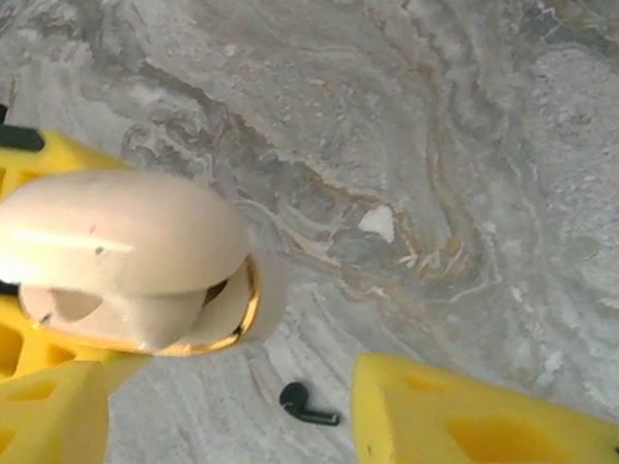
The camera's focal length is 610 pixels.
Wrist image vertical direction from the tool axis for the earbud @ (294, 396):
Down.
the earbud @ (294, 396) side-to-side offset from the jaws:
Right 3.8 centimetres.
